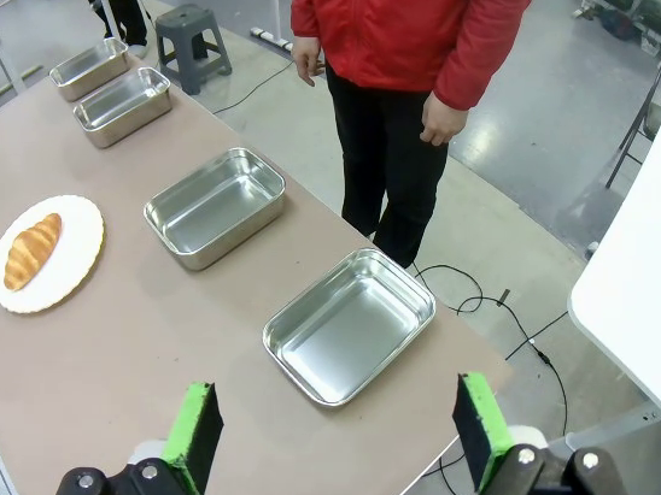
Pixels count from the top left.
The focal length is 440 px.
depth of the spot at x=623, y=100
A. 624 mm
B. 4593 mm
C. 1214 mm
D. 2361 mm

D

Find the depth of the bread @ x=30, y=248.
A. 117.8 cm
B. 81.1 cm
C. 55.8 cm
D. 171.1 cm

C

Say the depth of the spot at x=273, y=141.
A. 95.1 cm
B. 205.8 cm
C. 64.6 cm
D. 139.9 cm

B

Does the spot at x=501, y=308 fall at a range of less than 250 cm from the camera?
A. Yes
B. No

A

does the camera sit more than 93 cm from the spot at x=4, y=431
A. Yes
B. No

B

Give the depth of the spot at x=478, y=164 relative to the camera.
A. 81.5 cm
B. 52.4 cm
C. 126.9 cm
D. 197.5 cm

D

